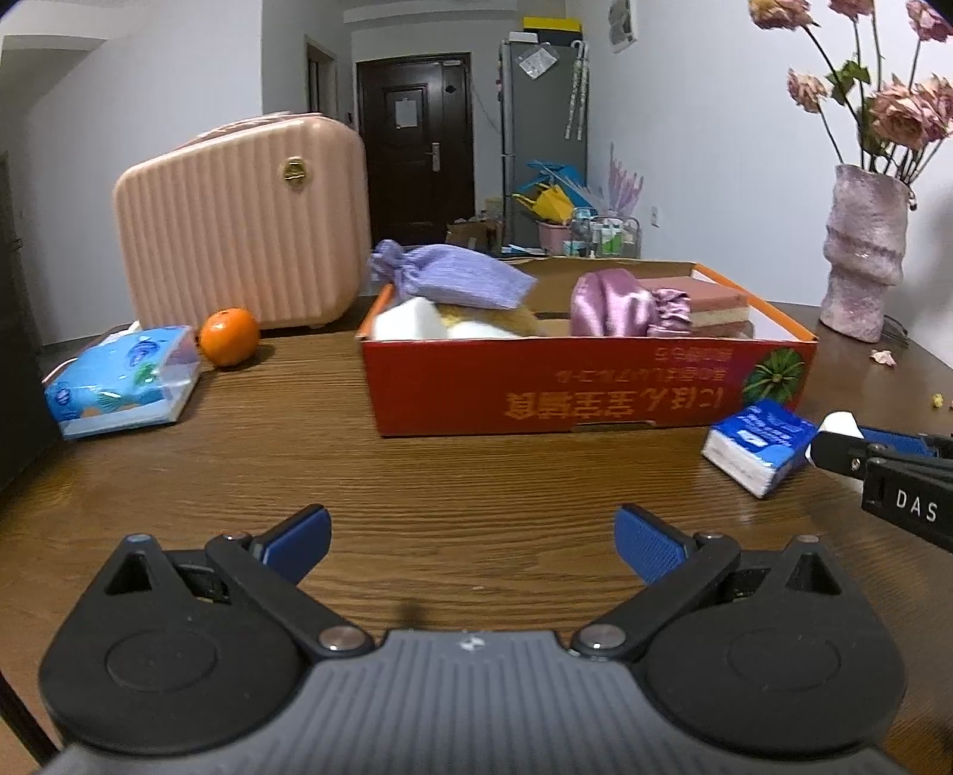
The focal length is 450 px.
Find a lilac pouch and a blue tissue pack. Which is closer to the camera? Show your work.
Lilac pouch: pixel (438, 273), depth ≈ 32.5 cm
Blue tissue pack: pixel (134, 380), depth ≈ 28.5 cm
Depths: 28.5 < 32.5
Answer: blue tissue pack
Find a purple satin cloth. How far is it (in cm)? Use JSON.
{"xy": [610, 302], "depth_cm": 27.8}
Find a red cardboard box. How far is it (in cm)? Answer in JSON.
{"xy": [551, 383], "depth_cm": 27.2}
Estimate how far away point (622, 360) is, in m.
0.264
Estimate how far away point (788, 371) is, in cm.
26.9
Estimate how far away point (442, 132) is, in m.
4.007
